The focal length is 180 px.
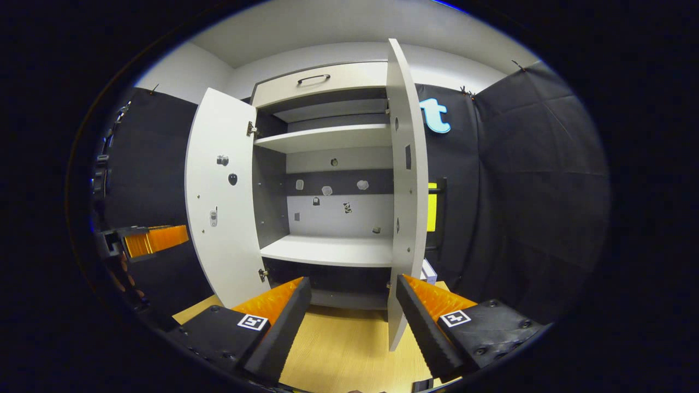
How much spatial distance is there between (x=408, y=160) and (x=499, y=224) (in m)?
0.883

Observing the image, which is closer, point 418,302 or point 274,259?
point 418,302

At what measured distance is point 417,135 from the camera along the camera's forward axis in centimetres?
18.8

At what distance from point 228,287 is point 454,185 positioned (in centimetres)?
111.5

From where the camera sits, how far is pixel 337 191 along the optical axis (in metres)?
0.740

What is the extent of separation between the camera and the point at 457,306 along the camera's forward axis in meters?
0.076

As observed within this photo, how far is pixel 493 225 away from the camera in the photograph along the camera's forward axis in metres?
0.734

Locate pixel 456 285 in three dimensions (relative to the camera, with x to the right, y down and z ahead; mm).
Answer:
(706, 637, 881)

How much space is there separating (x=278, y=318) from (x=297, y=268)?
75.8cm

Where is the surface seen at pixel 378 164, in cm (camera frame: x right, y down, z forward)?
(11.3, -17.0, 70.3)

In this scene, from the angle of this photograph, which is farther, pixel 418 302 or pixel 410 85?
pixel 410 85

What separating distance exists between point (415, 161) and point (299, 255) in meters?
0.501

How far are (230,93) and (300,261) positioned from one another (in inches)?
53.43

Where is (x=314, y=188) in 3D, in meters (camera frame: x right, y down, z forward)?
(-0.160, -0.061, 0.754)

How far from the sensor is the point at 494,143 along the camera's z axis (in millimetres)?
692

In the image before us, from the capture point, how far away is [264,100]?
494mm

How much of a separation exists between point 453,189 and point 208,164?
1.070 meters

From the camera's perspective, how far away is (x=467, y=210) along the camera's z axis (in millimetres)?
836

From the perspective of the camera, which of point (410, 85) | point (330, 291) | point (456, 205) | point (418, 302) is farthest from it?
point (456, 205)

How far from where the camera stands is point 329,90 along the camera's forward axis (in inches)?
18.70

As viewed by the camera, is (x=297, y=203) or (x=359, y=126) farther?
(x=297, y=203)

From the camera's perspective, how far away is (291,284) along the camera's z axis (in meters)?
0.130

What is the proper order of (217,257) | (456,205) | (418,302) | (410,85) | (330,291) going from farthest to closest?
(456,205), (330,291), (217,257), (410,85), (418,302)
